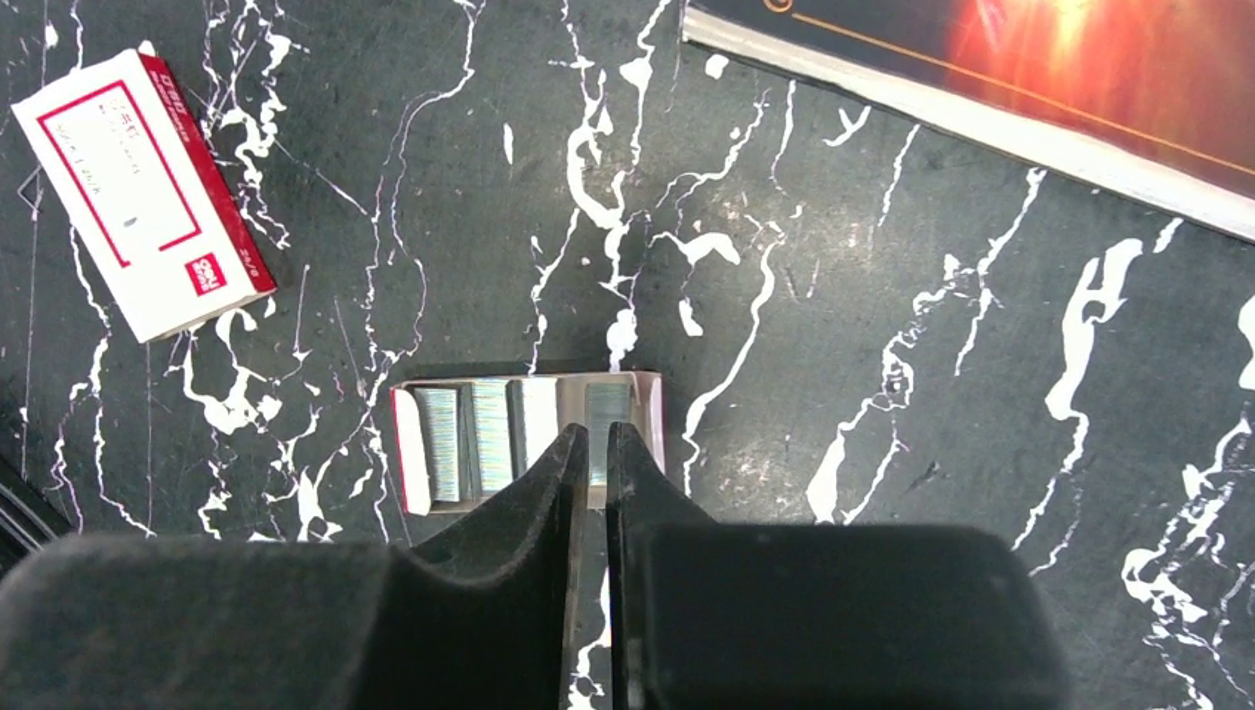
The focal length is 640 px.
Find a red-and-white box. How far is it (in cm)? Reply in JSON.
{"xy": [107, 122], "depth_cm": 16.8}
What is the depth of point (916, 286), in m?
0.18
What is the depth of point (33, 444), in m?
0.20
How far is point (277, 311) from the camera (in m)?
0.19
